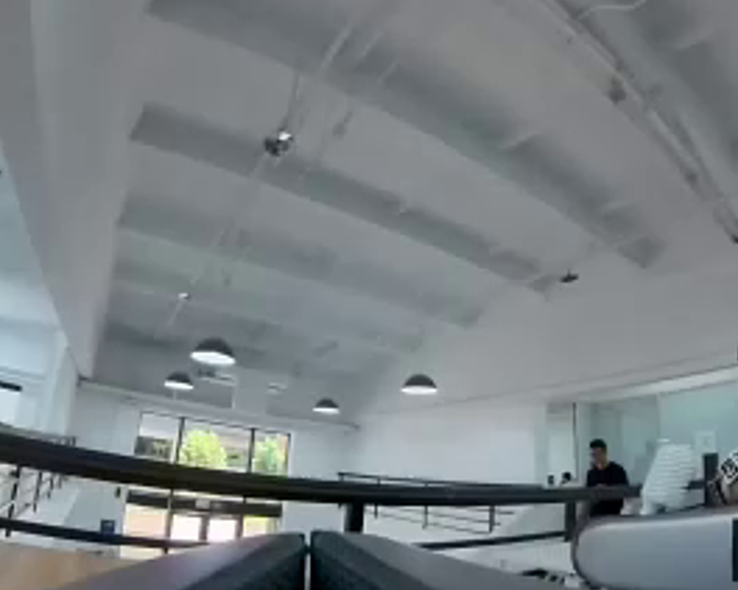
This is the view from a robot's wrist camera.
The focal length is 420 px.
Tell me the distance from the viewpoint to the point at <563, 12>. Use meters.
2.335 m

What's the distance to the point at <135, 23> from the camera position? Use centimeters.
226.2 cm

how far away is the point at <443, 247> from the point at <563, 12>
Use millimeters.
3262 mm

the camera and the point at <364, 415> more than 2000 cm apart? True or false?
False

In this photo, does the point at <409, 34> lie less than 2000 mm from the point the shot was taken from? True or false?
False

